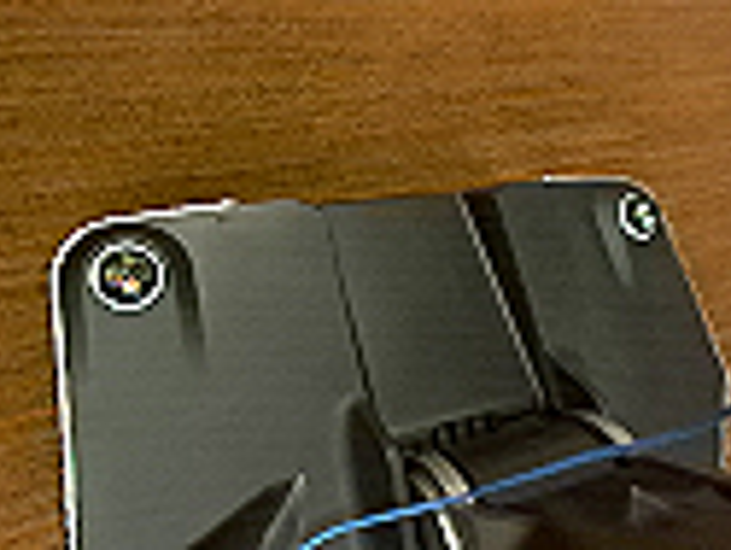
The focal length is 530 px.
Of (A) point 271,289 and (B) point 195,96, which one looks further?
(B) point 195,96

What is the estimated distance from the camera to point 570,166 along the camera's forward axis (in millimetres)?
959

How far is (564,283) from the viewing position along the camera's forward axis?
552 mm

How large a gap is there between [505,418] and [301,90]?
23.16 inches

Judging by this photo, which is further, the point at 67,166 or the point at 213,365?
the point at 67,166

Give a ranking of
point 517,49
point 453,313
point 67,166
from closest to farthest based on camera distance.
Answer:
point 453,313 → point 67,166 → point 517,49

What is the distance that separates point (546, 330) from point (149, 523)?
15.22 inches

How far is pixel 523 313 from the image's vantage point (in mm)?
538

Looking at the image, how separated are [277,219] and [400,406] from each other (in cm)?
20.4

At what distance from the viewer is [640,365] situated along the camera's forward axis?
55.5cm

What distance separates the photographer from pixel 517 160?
3.042 feet

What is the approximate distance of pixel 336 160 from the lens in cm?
81.1

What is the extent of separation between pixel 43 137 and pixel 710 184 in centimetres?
115.8

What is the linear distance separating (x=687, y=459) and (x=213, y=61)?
80.7 centimetres

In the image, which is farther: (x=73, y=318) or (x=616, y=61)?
(x=616, y=61)

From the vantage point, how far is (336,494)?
41.9cm

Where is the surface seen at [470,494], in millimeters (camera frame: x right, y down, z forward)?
(71, 149, 357)

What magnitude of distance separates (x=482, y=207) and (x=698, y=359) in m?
0.302

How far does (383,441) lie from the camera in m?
0.410

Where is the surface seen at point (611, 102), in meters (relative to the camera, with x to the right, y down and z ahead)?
(0.461, -0.325, 0.982)

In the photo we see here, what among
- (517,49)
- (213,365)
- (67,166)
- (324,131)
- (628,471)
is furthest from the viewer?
(517,49)

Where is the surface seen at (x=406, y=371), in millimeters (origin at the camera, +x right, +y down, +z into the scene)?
(39, 91, 500)

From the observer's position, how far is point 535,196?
57.7cm
